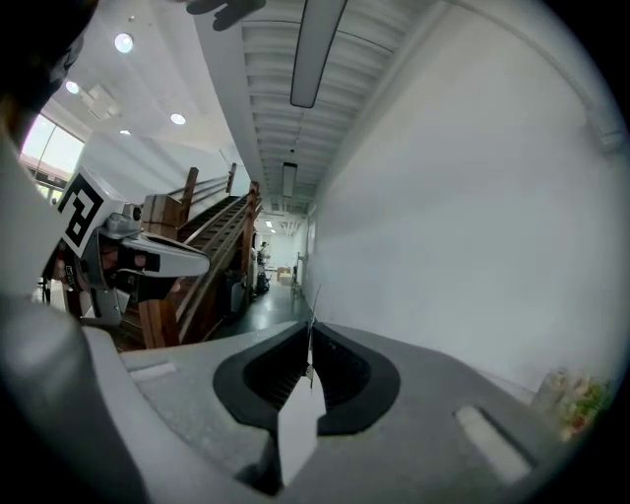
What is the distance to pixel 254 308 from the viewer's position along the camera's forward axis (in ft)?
8.469

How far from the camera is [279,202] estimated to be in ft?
12.200

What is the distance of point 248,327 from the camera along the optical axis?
1893 mm

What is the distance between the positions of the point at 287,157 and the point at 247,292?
96.26 inches

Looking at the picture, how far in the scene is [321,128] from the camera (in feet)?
4.838

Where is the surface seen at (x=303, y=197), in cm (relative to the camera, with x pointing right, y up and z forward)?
(-17.7, 121.0, 338.1)

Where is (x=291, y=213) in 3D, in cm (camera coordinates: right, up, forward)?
(-52.8, 97.3, 396.3)

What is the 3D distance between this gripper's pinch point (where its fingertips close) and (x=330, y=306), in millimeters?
1692

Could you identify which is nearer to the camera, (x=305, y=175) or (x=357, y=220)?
(x=357, y=220)

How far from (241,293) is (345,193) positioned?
1.990m

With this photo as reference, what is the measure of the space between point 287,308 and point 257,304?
0.620 m

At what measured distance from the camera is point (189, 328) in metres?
1.004

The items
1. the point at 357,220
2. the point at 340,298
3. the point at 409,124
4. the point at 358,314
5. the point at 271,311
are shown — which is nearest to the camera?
the point at 409,124

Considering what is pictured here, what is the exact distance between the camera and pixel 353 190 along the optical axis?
4.131 ft

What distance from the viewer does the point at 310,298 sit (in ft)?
9.535

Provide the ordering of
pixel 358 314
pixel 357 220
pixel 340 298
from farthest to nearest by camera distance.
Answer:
pixel 340 298 > pixel 357 220 > pixel 358 314

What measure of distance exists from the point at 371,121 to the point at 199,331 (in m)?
2.460

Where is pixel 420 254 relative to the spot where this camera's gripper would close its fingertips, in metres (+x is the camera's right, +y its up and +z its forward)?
(0.466, 0.029, 0.432)

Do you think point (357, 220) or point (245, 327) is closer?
point (357, 220)

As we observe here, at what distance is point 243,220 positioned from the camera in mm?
2428

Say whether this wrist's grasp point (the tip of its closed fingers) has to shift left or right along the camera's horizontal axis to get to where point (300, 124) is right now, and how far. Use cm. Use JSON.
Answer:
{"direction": "left", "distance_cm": 11.5}

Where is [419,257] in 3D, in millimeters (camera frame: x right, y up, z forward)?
(459, -37, 545)

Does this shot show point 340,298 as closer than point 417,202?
No

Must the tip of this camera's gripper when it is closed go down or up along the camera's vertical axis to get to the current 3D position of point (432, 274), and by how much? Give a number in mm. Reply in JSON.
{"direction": "down", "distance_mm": 45}

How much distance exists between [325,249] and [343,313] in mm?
996

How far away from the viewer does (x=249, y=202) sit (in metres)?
2.522

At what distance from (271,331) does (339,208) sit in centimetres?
165.5
